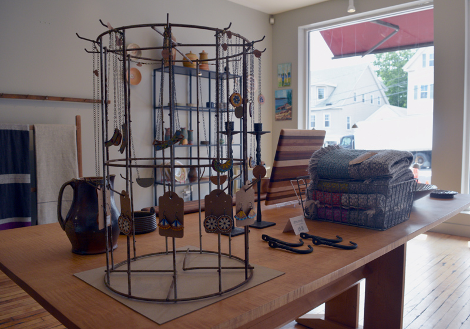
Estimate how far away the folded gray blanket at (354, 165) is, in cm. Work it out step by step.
Opposite edges: (308, 167), (411, 163)
Actual size ≈ 38.4 cm
Size in pixels = √((411 - 308)² + (167 - 163)²) = 103 px
Focal length ≈ 360 px
Depth = focal length · actual size / size in pixels = 360 · 38.4 / 103 = 134.2 cm
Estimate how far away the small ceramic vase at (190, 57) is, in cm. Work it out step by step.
Opposite edges: (190, 51), (187, 67)
Actual size ≈ 16.9 cm
Size in pixels = √((190 - 187)² + (67 - 51)²) = 16 px
Depth = focal length · actual size / size in pixels = 360 · 16.9 / 16 = 380.2 cm
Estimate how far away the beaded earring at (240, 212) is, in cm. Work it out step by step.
Opposite edges: (240, 203), (246, 218)
Actual size ≈ 3.6 cm
Size in pixels = √((246 - 240)² + (218 - 203)²) = 16 px
Depth = focal length · actual size / size in pixels = 360 · 3.6 / 16 = 81.0 cm
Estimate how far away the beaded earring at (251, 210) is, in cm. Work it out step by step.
Opposite edges: (250, 202), (249, 218)
Actual size ≈ 3.6 cm
Size in pixels = √((250 - 249)² + (218 - 202)²) = 16 px
Depth = focal length · actual size / size in pixels = 360 · 3.6 / 16 = 81.0 cm
